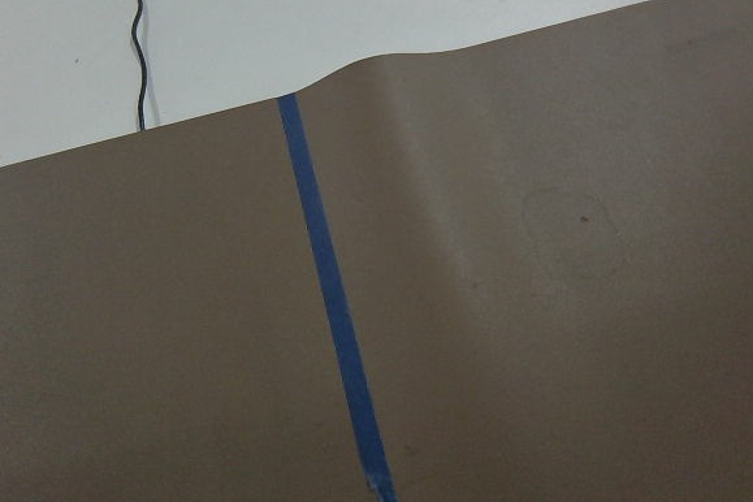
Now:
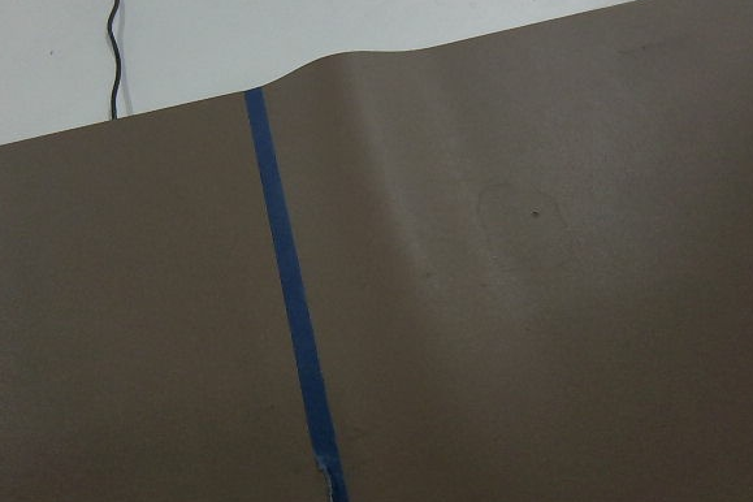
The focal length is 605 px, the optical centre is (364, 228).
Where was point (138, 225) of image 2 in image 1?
[175, 238]
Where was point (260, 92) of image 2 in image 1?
[294, 99]
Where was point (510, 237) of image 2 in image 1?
[558, 244]
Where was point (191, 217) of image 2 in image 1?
[229, 229]
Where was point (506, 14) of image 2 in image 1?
[537, 9]
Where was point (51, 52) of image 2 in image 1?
[76, 61]
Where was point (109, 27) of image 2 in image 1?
[134, 34]
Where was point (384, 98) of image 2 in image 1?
[421, 101]
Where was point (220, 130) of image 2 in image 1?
[254, 139]
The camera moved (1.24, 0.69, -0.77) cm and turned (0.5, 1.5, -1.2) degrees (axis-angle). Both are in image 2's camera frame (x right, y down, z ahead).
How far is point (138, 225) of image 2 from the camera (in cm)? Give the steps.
Same point in image 1: (175, 238)
Lens distortion: small
Without the rotation = (175, 238) rotated by (-0.5, -1.5, 1.2) degrees = (157, 239)
Shift in x = 157 − 138 = 19 px
Pixels from centre = 157 − 364 = -207 px
Depth = (focal length × move right − pixels from centre × move ahead) ÷ shift = (605 × 1.24 − (-207) × (-0.77)) ÷ 19 = (750.2 − 159.39) ÷ 19 = 590.81 ÷ 19 = 31.1 cm
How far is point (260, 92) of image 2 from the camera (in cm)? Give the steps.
Same point in image 1: (294, 99)
Lens distortion: small
Without the rotation = (294, 99) rotated by (-0.5, -1.5, 1.2) degrees = (281, 102)
Shift in x = 281 − 260 = 21 px
Pixels from centre = 281 − 364 = -83 px
Depth = (focal length × move right − pixels from centre × move ahead) ÷ shift = (605 × 1.24 − (-83) × (-0.77)) ÷ 21 = (750.2 − 63.91) ÷ 21 = 686.29 ÷ 21 = 32.7 cm
